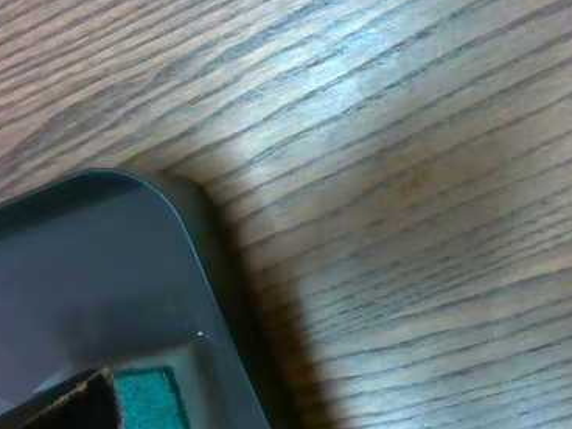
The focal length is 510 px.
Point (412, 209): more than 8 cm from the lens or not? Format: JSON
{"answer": true}
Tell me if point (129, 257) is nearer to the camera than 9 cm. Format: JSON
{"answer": false}
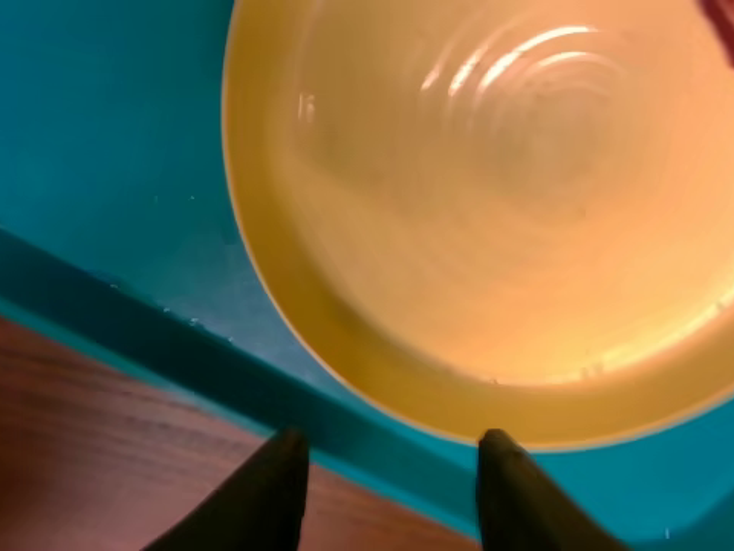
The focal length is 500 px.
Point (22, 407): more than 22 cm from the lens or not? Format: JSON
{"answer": false}
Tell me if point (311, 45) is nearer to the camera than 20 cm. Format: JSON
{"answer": true}
